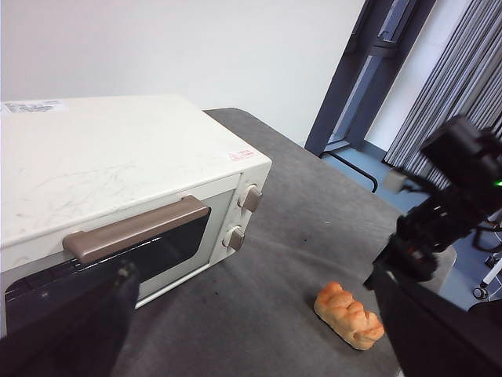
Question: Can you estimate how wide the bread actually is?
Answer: roughly 0.059 metres

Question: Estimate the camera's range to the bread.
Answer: The depth is 0.524 metres.

